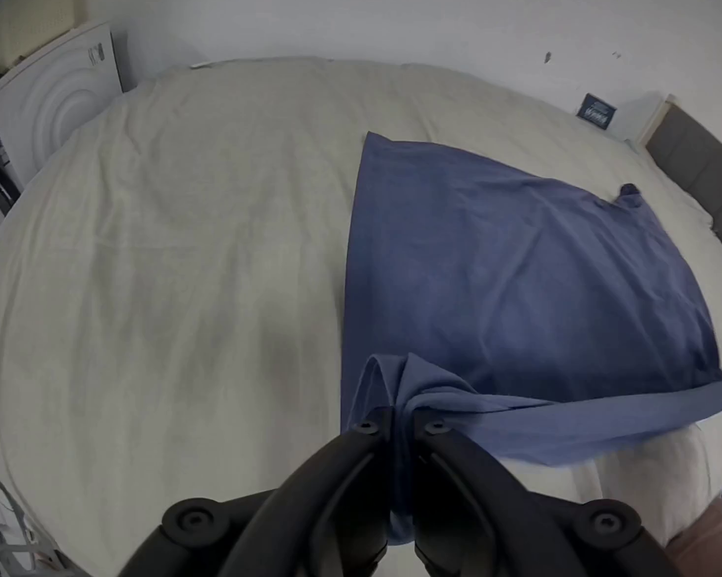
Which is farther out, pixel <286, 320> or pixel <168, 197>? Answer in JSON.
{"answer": "pixel <168, 197>"}
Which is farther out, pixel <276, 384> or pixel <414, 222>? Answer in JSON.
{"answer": "pixel <414, 222>"}
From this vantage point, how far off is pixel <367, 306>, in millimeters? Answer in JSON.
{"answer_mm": 220}
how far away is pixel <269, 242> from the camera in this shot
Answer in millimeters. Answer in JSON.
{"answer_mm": 250}
